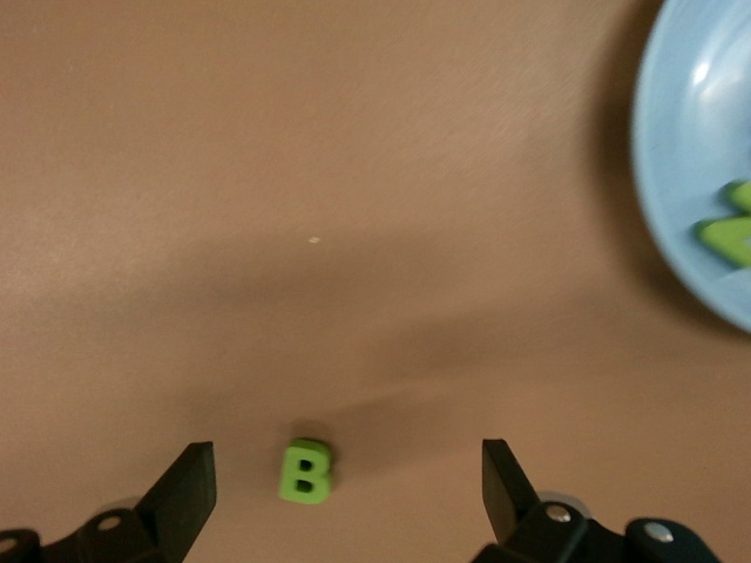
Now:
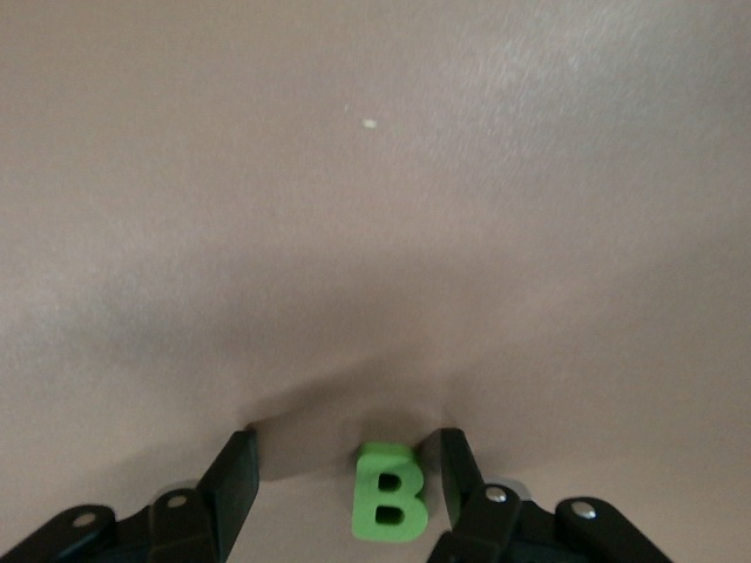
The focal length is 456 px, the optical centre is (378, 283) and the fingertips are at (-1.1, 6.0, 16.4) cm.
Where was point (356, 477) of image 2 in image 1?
[284, 460]
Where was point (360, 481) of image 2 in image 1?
[287, 463]
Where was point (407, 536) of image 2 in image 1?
[314, 500]
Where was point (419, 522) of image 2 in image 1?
[323, 492]
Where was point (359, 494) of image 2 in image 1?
[286, 471]
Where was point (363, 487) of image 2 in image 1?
[289, 467]
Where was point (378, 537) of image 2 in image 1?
[295, 499]
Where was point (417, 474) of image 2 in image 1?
[325, 461]
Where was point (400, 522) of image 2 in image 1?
[311, 491]
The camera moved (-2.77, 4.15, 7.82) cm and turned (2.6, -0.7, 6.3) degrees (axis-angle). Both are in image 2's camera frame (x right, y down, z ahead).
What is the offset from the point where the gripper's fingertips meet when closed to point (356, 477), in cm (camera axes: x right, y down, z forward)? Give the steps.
Match in image 1: (284, 460)
Lens distortion: small
Without the rotation = (284, 460) rotated by (-2.6, 0.7, -6.3) degrees = (309, 493)
Parallax in x = 309 − 356 = -47 px
Pixels from centre = 309 − 378 = -69 px
Depth = (focal length × move right − pixels from centre × move ahead) ÷ parallax = (456 × (-2.77) − (-69) × 7.82) ÷ (-47) = (-1263.12 − (-539.58)) ÷ (-47) = -723.54 ÷ (-47) = 15.4 cm
Right of the camera = (x − centre x) × depth ÷ focal length = (356 − 378) × 15.4 ÷ 456 = -0.7 cm
Down from the camera = (y − centre y) × depth ÷ focal length = (477 − 283) × 15.4 ÷ 456 = 6.6 cm
From the fingertips = (right, down, depth) − fingertips = (-0.7, 6.6, 15.4) − (-1.1, 6.0, 16.4) = (0.4, 0.6, -1.0) cm
Between the fingers? yes
